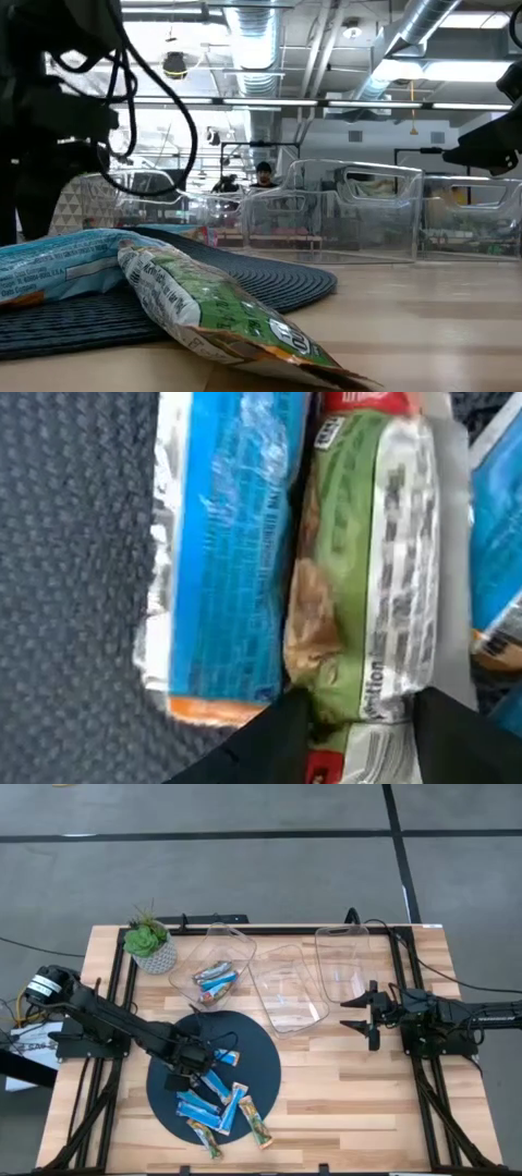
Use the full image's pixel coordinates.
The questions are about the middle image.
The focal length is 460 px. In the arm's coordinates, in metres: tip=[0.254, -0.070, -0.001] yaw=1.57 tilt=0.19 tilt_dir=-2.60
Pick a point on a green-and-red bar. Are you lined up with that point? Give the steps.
Green-and-red bar: pixel (356, 743)
Spot straight below the gripper: (365, 710)
Gap right in the image ≈ -0.002 m
Gap up in the image ≈ -0.002 m
Image right, in the arm's axes = (cos(yaw), sin(yaw)) = (cos(1.57), sin(1.57)) = (0.001, 1.000)
Image up, in the arm's axes = (-sin(yaw), cos(yaw)) = (-1.000, 0.001)
Move = gap right × image right + gap up × image up = -0.002 × (0.001, 1.000) + (-0.002) × (-1.000, 0.001) = (0.002, -0.002) m
Goal = tip + move = (0.254, -0.070) + (0.002, -0.002) = (0.256, -0.072) m
Length of the move = √(0.002² + (-0.002)²) = 0.003 m
Lined up (within 0.02 m)? 0.003 < 0.02, so yes
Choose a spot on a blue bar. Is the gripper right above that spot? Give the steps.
Blue bar: pixel (220, 526)
Spot straight below the gripper: (365, 710)
Gap right in the image ≈ -0.030 m
Gap up in the image ≈ 0.043 m
Image right, in the arm's axes = (cos(yaw), sin(yaw)) = (cos(1.57), sin(1.57)) = (0.001, 1.000)
Image up, in the arm's axes = (-sin(yaw), cos(yaw)) = (-1.000, 0.001)
Move = gap right × image right + gap up × image up = -0.030 × (0.001, 1.000) + 0.043 × (-1.000, 0.001) = (-0.043, -0.030) m
Goal = tip + move = (0.254, -0.070) + (-0.043, -0.030) = (0.211, -0.100) m
Length of the move = √((-0.043)² + (-0.030)²) = 0.052 m
Lined up (within 0.02 m)? 0.052 ≥ 0.02, so no
